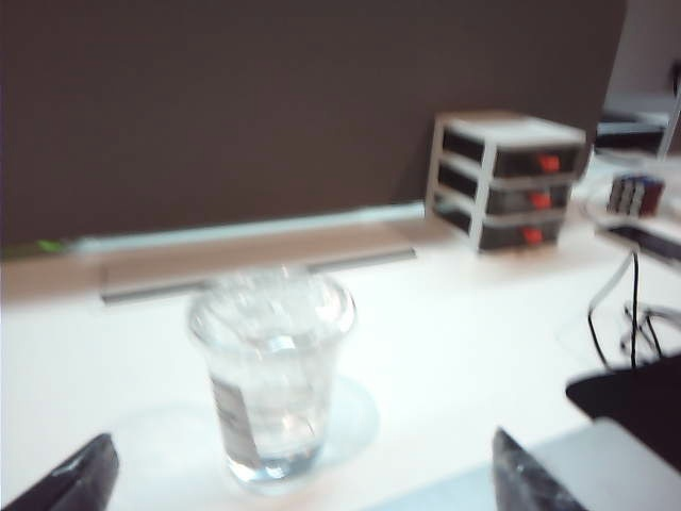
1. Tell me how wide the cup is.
73 mm
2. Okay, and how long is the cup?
126 mm
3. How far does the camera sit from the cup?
253 mm
